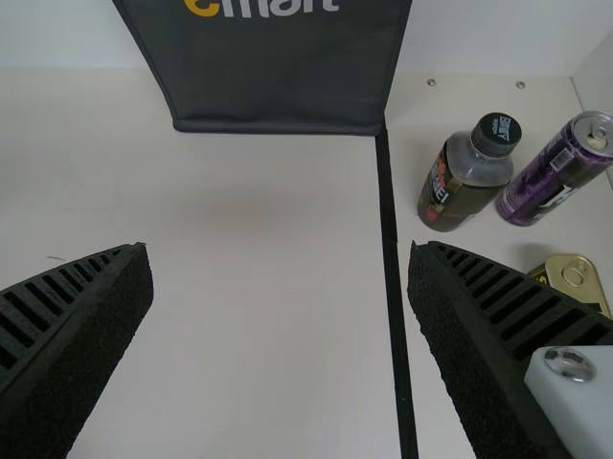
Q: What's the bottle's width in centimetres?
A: 7.6 centimeters
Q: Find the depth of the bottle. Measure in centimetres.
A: 37.0 centimeters
